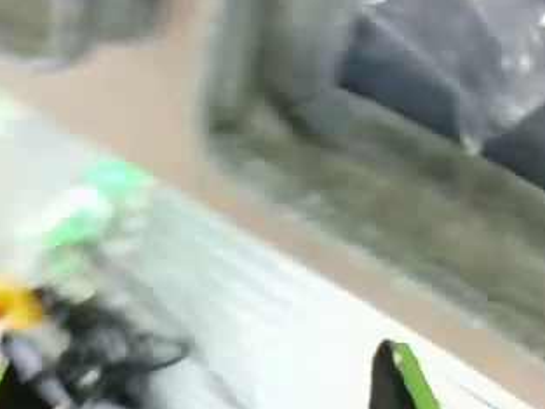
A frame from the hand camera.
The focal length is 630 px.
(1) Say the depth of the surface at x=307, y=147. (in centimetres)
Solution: approximately 31.5 cm
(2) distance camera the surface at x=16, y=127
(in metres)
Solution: approximately 0.601 m
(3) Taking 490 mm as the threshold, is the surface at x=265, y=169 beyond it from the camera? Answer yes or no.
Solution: no
